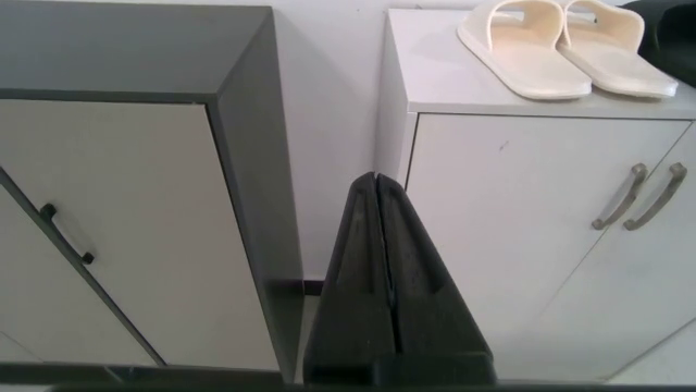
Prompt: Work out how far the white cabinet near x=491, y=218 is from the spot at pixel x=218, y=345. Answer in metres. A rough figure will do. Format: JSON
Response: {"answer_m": 0.47}

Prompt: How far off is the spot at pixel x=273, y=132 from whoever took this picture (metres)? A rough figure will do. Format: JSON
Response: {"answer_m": 0.46}

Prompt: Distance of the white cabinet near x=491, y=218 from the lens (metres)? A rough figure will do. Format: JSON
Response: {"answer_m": 0.35}

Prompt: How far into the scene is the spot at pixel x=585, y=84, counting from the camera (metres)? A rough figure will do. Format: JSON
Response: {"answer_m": 0.26}

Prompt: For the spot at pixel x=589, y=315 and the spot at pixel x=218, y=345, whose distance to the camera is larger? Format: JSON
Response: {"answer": "spot at pixel x=218, y=345"}

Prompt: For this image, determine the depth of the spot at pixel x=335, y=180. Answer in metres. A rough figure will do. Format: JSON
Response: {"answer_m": 0.61}

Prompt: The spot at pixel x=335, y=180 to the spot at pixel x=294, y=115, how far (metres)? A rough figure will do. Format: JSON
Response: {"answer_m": 0.14}

